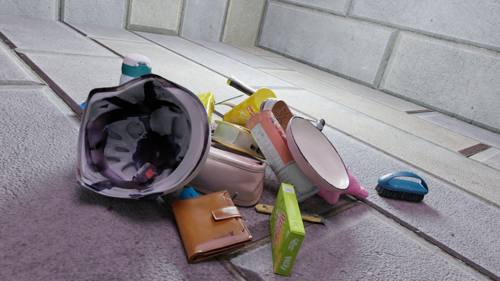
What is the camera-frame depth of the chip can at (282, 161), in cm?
79.8
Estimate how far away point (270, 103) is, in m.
1.06
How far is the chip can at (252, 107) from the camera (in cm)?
103.9
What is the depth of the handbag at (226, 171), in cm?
82.7
